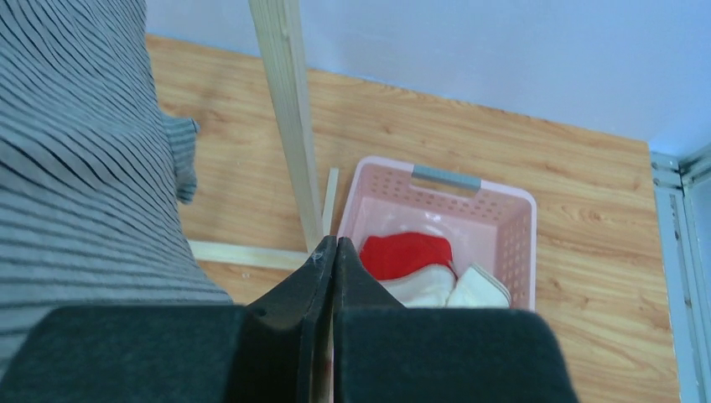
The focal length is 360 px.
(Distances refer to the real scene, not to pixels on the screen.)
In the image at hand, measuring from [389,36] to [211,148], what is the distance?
0.298 meters

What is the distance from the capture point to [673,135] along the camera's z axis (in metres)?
0.530

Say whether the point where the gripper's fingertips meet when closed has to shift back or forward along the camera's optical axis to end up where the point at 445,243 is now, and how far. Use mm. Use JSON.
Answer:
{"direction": "forward", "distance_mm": 301}

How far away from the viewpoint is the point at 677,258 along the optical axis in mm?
494

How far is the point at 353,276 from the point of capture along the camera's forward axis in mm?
99

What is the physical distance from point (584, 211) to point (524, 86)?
0.196 meters

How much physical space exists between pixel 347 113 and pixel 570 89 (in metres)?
0.320

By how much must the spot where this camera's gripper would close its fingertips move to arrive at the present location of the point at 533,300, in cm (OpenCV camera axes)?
(18.7, 8.2, 20.9)

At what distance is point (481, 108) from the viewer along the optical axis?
56.8cm

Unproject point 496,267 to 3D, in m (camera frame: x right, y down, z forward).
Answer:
(0.182, 0.086, 0.453)

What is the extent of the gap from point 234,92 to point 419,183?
12.78 inches

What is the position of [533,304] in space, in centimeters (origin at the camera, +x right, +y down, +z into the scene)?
(18.1, 10.4, 35.7)

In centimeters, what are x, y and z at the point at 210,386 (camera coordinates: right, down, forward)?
(-1.2, 1.5, 2.9)

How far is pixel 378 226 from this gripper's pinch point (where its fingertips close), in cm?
32.9

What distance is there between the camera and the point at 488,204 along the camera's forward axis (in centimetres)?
43.8

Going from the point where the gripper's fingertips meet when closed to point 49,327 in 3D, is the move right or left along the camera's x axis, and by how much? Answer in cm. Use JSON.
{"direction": "left", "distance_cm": 2.2}

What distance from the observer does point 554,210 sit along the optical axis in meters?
0.496

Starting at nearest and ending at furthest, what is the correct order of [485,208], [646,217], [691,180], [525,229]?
[525,229]
[485,208]
[646,217]
[691,180]

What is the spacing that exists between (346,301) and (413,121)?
19.77 inches

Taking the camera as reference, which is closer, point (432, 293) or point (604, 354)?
point (432, 293)

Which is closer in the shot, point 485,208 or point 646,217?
point 485,208

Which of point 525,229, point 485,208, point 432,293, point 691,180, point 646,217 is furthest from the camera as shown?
point 691,180

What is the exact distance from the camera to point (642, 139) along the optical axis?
1.805 feet

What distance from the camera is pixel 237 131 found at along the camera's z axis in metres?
0.534

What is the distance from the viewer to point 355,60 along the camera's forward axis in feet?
1.825

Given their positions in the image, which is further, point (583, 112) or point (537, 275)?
point (583, 112)

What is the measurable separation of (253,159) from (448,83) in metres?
0.313
